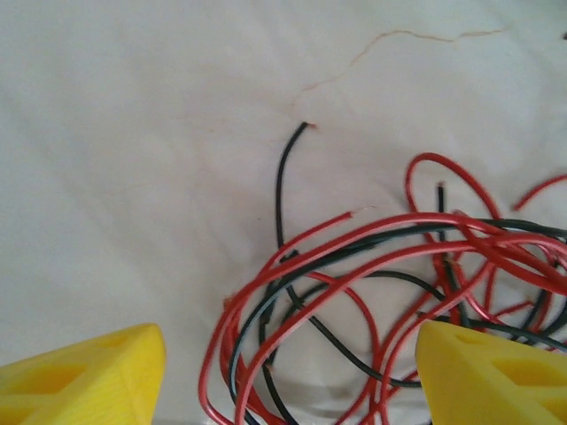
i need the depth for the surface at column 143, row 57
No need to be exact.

Around 170mm.

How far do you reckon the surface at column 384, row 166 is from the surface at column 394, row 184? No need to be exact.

Around 11mm.

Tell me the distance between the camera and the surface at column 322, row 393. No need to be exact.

Around 168mm.

